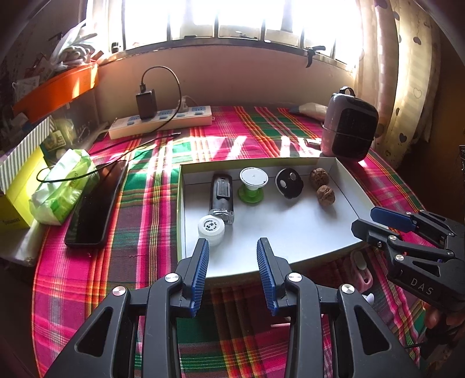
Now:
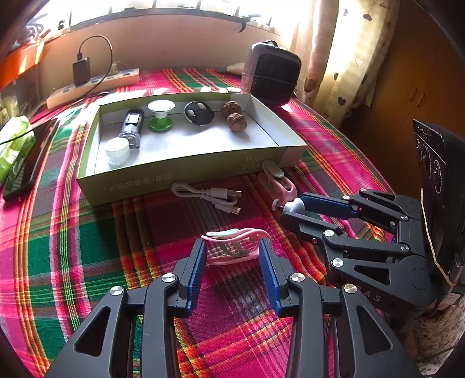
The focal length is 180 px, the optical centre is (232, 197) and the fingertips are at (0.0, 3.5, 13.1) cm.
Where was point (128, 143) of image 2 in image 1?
[223, 224]
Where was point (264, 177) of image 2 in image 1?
[349, 264]
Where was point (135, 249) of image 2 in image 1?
[235, 335]
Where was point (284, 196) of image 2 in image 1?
[361, 287]
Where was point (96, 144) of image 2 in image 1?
[183, 214]
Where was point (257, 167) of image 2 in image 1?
[345, 254]
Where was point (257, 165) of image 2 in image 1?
[346, 253]
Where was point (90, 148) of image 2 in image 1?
[180, 224]
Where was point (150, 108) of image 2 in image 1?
[242, 178]
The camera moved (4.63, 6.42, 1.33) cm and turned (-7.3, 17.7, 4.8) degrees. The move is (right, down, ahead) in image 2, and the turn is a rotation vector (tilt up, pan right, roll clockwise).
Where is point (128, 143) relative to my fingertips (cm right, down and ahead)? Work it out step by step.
Same point in image 1: (223, 224)
Lens distortion: too large to triangulate
Depth ≈ 15.6 cm
Right of the camera ≈ -10.8 cm
Down from the camera ≈ -5.6 cm
From the fingertips = (right, down, depth) − fingertips = (-10.8, -5.6, 15.6) − (0.0, 3.5, 13.1) = (-10.8, -9.1, 2.5) cm
Between the fingers? no
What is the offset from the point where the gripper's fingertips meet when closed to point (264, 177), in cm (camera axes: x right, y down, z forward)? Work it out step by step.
Same point in image 1: (349, 264)
Lens distortion: too large to triangulate
Depth ≈ 18.6 cm
Right of the camera = (x − centre x) × depth ÷ focal length = (264 − 232) × 18.6 ÷ 180 = 3.3 cm
Down from the camera = (y − centre y) × depth ÷ focal length = (177 − 197) × 18.6 ÷ 180 = -2.1 cm
From the fingertips = (right, down, depth) − fingertips = (3.3, -2.1, 18.6) − (0.0, 3.5, 13.1) = (3.3, -5.6, 5.5) cm
Between the fingers? no
